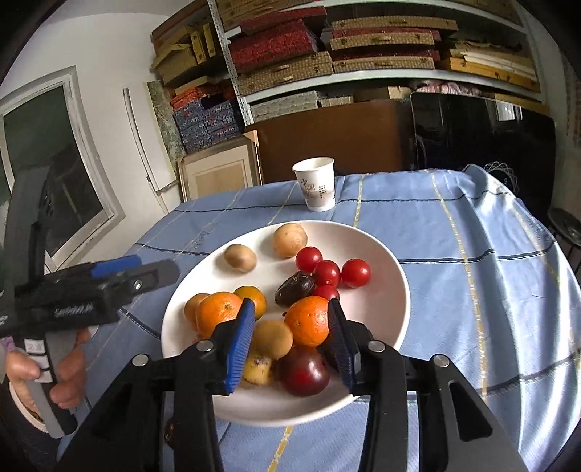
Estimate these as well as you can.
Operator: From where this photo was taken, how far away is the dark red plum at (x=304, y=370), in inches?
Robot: I'd say 5.4 inches.
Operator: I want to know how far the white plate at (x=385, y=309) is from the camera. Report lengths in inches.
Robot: Around 7.3 inches.
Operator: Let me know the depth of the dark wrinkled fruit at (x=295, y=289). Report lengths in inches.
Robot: I'd estimate 8.2 inches.
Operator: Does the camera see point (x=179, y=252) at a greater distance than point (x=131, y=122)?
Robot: no
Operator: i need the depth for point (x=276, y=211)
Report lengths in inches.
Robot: I'd estimate 17.4 inches.
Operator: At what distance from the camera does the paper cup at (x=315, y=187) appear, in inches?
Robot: Its depth is about 14.5 inches.
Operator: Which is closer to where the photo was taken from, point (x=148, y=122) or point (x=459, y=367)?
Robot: The nearer one is point (x=459, y=367).
